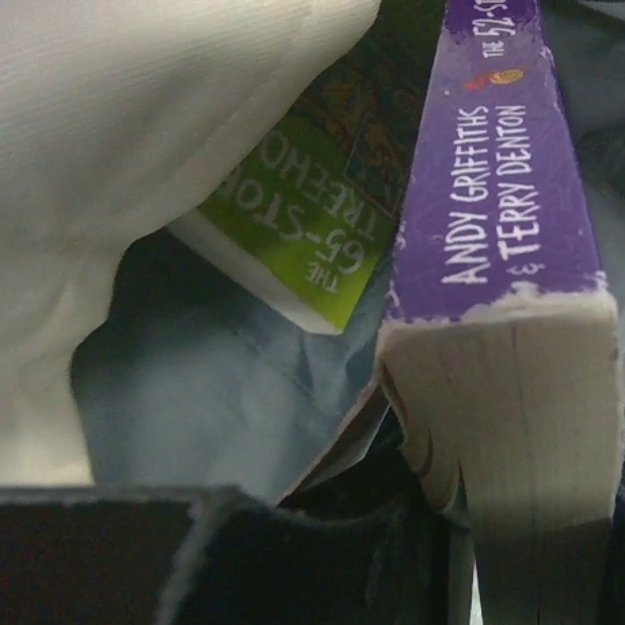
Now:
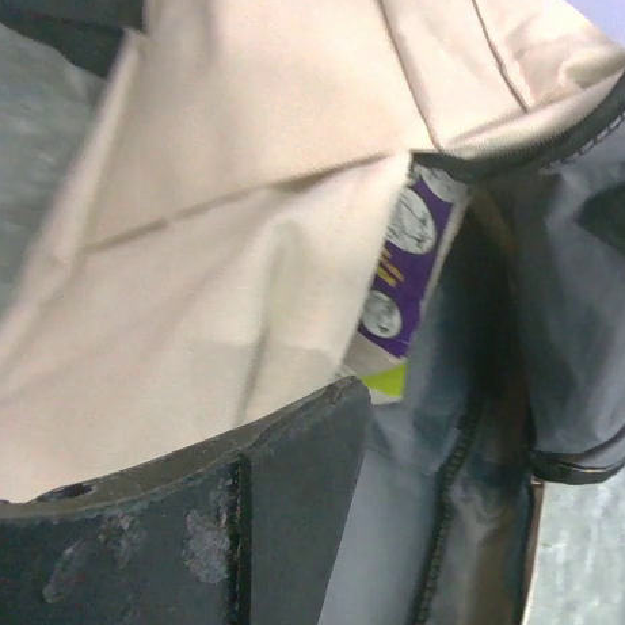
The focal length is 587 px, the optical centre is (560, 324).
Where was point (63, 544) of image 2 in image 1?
on the gripper
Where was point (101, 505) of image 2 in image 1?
on the gripper
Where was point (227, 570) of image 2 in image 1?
on the gripper
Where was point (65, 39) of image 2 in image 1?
out of view
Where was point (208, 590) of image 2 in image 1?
on the gripper
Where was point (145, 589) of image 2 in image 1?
on the gripper
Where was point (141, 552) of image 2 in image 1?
on the gripper
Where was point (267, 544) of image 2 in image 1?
on the gripper
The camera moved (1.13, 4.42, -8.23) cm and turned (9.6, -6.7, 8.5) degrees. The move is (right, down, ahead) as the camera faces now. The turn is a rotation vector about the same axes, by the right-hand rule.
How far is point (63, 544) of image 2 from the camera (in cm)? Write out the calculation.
Match in image 1: it moves with the camera, so can't triangulate
Depth by eye ≈ 5.8 cm
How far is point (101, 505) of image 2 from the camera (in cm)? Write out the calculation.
Match in image 1: it moves with the camera, so can't triangulate
Depth by eye ≈ 7.0 cm
